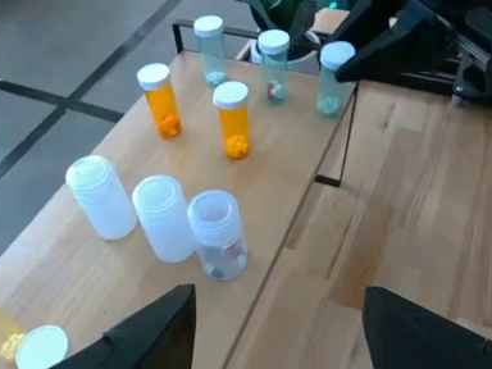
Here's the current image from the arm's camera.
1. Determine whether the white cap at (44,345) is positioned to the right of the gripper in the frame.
No.
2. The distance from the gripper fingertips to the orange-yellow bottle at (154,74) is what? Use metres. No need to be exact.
0.29 m.
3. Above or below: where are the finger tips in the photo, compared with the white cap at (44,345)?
Above.
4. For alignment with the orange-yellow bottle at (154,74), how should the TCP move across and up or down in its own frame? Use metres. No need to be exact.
0.09 m to the left; 0.06 m up.
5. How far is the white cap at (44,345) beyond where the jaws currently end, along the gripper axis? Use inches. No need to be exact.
3 in.
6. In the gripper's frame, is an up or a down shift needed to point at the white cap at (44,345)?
Down.
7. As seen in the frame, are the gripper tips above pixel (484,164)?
No.
